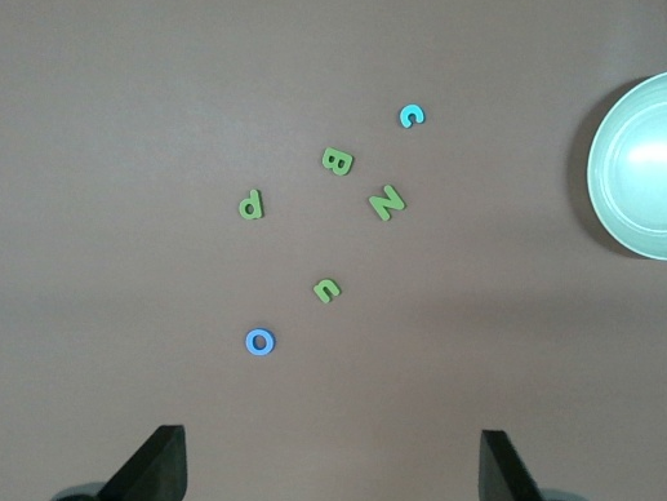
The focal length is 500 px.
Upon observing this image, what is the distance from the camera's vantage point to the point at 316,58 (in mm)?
548

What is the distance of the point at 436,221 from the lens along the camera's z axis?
55.8 cm

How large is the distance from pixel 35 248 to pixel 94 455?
26.7 cm

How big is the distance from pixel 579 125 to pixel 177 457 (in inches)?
20.88

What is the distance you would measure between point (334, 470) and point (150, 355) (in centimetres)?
26.6

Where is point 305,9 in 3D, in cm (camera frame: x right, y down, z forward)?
(-2.9, -25.7, 54.2)

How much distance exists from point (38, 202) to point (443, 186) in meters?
0.47

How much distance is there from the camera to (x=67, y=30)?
570 millimetres

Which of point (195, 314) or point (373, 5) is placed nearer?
point (373, 5)

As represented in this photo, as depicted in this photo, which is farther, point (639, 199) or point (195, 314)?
point (195, 314)

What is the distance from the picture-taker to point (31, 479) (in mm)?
653

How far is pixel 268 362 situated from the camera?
0.60m

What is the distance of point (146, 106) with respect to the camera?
0.57m

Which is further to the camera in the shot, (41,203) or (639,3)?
(41,203)

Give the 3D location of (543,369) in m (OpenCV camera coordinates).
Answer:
(0.247, 0.140, 0.567)

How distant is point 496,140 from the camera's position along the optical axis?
0.54m

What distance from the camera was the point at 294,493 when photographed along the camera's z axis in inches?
24.44

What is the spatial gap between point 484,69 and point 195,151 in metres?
0.33

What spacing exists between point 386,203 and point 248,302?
0.650 ft

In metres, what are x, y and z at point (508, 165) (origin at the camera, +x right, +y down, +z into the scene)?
(0.194, -0.093, 0.541)

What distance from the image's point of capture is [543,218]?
54.5 centimetres
